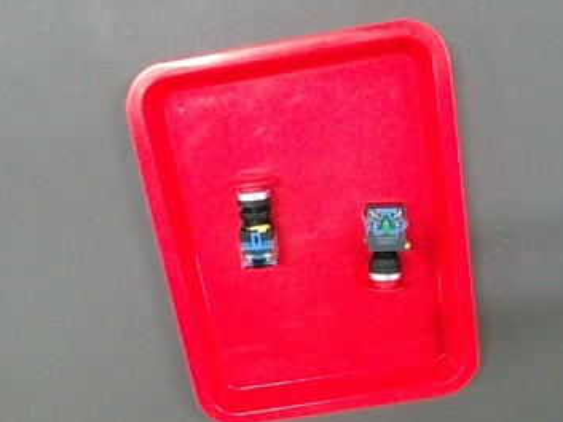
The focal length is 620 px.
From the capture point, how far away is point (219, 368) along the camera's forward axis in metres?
0.588

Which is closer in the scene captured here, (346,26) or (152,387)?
(346,26)

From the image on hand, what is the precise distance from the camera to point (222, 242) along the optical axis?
0.568m

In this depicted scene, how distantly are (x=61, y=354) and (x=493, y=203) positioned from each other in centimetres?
43.1

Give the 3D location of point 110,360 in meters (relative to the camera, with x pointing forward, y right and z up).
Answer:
(0.594, -0.165, -0.146)

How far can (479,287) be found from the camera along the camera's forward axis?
0.566 m

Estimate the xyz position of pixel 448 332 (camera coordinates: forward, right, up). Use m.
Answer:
(0.566, 0.158, -0.114)

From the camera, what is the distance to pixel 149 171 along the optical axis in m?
0.532

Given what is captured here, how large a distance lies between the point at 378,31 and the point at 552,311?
0.997 feet

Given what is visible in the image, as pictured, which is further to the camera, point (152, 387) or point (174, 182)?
point (152, 387)

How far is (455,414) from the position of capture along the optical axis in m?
0.591

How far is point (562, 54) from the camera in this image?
0.525 metres

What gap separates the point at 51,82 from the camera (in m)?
0.546

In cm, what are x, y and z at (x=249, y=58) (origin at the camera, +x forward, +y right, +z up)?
(52.1, -2.5, 12.4)

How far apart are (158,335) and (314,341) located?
14.9cm

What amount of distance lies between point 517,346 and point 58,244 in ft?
1.452

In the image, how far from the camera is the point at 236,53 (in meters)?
0.522

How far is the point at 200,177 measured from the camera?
1.828 feet

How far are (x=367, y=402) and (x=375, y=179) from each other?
21.1 centimetres

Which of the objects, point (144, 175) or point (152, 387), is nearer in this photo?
point (144, 175)

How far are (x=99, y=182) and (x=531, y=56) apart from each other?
1.277ft
